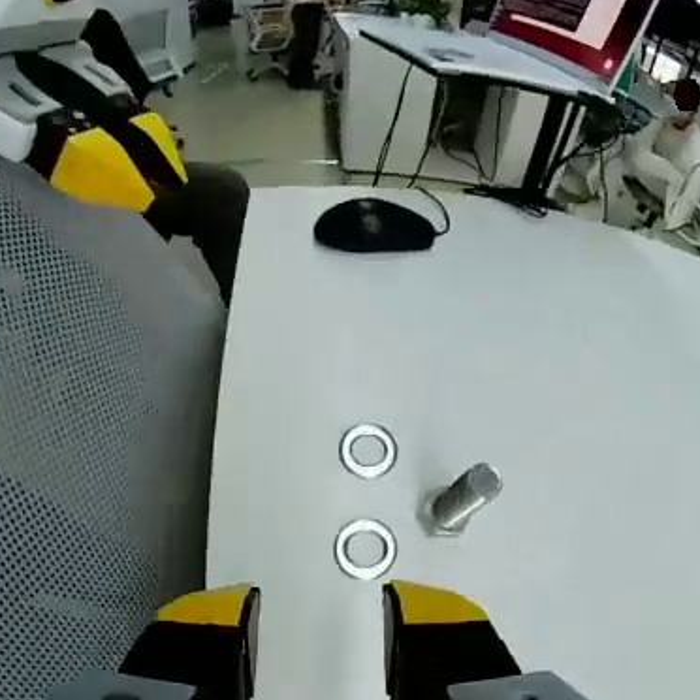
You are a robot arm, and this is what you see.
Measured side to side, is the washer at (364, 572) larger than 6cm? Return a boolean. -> false
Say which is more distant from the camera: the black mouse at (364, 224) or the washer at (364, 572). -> the black mouse
